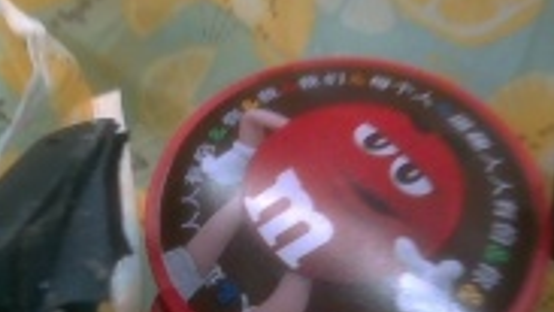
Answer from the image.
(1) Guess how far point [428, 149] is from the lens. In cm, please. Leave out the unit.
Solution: 11
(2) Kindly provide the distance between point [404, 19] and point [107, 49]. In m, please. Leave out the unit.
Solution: 0.09
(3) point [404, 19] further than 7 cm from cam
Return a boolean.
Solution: True
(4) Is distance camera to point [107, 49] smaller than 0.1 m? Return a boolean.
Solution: False
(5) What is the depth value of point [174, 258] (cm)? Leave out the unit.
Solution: 9
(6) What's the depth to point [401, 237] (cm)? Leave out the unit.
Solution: 10
